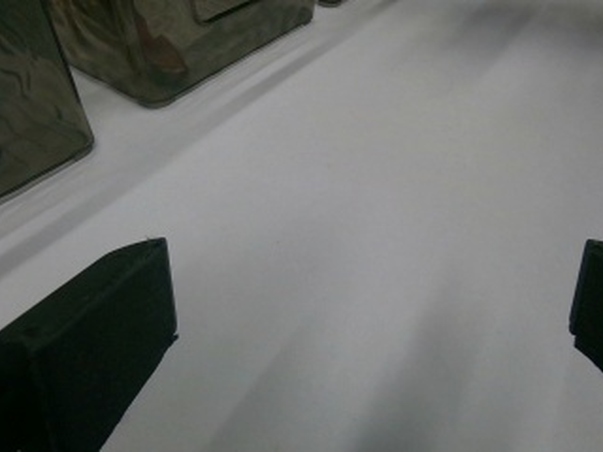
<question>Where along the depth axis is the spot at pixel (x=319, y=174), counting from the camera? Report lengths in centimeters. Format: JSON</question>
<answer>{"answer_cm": 19.3}</answer>
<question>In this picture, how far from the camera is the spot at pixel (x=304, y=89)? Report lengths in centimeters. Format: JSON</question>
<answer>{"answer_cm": 23.7}</answer>
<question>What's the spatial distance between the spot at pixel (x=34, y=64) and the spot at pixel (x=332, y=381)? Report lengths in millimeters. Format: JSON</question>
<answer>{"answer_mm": 152}</answer>
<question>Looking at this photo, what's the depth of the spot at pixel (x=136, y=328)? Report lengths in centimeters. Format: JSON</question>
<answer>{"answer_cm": 7.7}</answer>
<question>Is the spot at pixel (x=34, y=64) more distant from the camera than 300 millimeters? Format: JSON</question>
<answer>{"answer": false}</answer>
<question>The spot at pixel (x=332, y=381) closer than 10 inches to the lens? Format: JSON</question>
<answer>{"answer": true}</answer>
